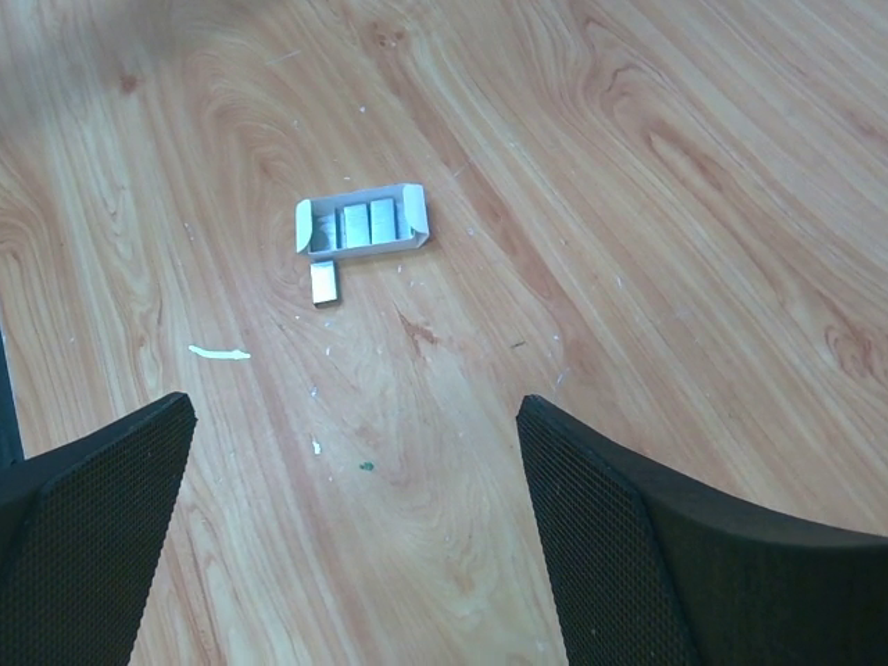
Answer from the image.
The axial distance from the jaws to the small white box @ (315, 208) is 6.4 inches.
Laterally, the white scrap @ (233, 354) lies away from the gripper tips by 2.6 inches to the left.
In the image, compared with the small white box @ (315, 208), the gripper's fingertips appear lower.
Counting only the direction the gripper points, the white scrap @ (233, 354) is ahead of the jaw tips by 4.0 inches.
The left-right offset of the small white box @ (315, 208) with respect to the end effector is 1.0 inches to the left.
